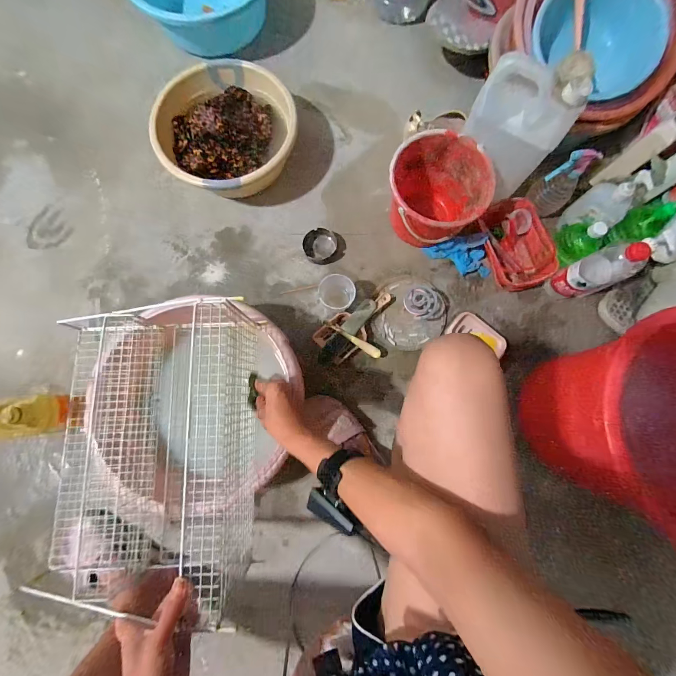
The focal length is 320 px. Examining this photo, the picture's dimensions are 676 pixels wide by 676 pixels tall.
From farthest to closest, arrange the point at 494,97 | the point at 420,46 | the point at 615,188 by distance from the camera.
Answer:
the point at 420,46 → the point at 615,188 → the point at 494,97

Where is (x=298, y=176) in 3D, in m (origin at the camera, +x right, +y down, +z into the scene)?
(-0.096, -0.396, 0.780)

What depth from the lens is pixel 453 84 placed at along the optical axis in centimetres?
78.0

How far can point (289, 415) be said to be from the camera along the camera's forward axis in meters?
0.438

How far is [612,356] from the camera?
1.459ft

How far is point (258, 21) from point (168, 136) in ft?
1.449

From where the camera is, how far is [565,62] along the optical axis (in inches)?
27.21

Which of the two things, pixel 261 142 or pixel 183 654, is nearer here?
pixel 183 654

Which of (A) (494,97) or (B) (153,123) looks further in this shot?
(B) (153,123)

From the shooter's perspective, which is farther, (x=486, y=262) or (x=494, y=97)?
(x=486, y=262)

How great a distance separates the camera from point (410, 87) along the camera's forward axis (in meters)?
0.809

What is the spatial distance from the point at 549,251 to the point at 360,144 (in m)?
0.519

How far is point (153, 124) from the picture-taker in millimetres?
695

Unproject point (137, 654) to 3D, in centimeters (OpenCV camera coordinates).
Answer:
(-20.8, 32.7, 32.9)

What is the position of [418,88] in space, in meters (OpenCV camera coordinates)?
(0.206, -0.633, 0.806)

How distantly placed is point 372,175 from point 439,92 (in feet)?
0.923

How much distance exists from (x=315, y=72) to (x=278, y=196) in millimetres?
334

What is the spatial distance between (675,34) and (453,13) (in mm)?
472

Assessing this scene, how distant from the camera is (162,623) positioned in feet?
1.103

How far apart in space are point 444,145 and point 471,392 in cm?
55.8

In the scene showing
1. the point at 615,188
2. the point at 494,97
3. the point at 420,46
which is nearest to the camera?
the point at 494,97

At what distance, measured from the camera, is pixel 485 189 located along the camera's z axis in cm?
63.7

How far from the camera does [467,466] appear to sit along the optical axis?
0.993 ft
